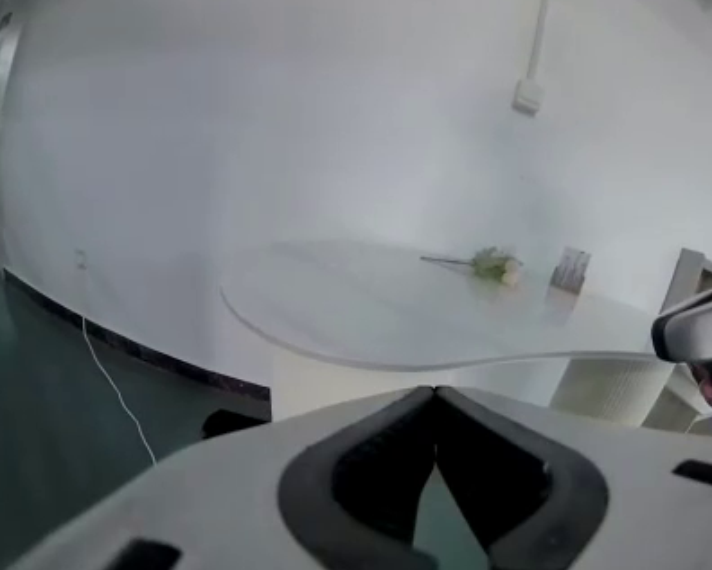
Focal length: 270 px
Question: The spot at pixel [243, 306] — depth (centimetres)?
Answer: Approximately 35.5cm.

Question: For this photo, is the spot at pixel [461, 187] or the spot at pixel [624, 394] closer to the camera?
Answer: The spot at pixel [624, 394], I think.

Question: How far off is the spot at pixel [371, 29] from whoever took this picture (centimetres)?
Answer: Estimated at 65.3cm.

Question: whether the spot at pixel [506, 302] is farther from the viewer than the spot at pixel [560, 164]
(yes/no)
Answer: no

